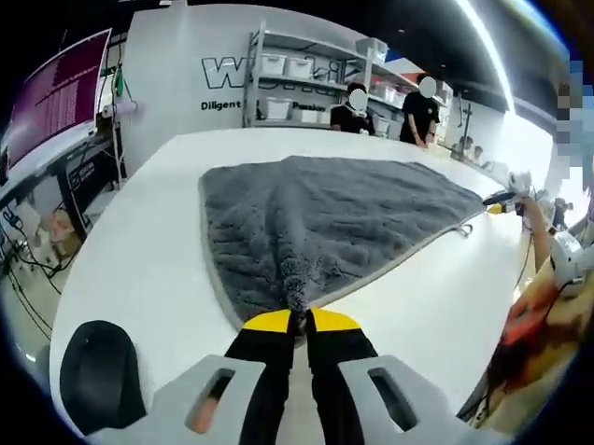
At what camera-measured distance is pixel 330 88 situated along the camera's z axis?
2.504 m

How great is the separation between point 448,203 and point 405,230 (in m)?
0.217

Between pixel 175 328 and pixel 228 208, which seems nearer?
pixel 175 328

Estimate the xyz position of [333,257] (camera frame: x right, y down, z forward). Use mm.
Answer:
(32, 31, 170)

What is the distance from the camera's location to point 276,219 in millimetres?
208

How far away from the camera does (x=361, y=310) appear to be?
131 mm

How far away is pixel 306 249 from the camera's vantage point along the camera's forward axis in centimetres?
17.4

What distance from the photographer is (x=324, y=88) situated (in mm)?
2514

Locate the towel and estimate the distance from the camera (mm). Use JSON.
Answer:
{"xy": [333, 223], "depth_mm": 213}

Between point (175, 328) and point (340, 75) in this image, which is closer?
point (175, 328)

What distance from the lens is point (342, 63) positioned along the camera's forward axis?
7.801ft

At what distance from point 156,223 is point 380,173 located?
42.6 centimetres

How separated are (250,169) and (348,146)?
49.2 cm

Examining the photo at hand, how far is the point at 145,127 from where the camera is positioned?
1715 mm

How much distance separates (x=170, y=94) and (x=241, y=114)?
40.95 inches

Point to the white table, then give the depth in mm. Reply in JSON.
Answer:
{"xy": [147, 260], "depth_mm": 145}

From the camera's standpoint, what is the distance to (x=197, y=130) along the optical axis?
2.160 m

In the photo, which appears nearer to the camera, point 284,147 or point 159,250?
point 159,250

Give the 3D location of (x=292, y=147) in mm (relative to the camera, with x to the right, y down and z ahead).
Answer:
(-13, -226, 570)
